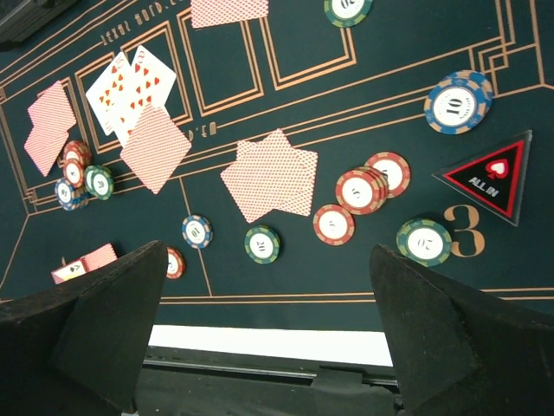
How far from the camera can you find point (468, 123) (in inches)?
9.62

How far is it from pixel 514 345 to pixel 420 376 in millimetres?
45

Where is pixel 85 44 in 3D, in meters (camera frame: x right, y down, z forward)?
(-0.237, -0.202, 0.421)

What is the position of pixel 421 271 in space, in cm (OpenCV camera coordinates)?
(4.7, 2.1, 10.8)

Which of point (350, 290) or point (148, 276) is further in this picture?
point (350, 290)

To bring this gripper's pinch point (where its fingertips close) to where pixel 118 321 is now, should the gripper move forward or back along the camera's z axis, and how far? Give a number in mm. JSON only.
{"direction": "back", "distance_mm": 48}

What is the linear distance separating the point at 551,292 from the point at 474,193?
9.4cm

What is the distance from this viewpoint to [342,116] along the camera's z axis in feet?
0.983

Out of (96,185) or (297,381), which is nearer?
(297,381)

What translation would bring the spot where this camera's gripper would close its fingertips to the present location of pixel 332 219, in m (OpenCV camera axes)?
(0.057, -0.007, 0.171)

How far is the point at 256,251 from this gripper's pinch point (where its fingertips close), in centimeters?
21.2

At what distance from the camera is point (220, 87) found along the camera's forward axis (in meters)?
0.348

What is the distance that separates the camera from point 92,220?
48.9cm

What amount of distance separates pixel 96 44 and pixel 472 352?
48.6cm

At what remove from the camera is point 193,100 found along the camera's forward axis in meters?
0.367

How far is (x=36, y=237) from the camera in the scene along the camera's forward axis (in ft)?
1.854

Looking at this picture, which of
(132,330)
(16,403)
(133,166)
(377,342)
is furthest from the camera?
(133,166)

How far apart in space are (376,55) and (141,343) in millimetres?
267

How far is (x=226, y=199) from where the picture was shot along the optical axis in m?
0.375

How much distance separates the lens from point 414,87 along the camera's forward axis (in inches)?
10.60

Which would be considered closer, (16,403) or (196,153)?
(16,403)

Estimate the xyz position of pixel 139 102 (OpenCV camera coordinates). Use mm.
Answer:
(-160, -123, 401)

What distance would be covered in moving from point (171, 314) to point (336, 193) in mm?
288

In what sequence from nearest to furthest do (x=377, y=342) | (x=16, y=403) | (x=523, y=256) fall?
(x=16, y=403)
(x=523, y=256)
(x=377, y=342)

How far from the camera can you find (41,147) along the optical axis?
1.646 feet

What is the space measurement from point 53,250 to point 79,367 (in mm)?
565

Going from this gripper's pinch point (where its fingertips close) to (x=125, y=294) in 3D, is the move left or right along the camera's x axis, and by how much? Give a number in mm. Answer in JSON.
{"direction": "left", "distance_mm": 44}
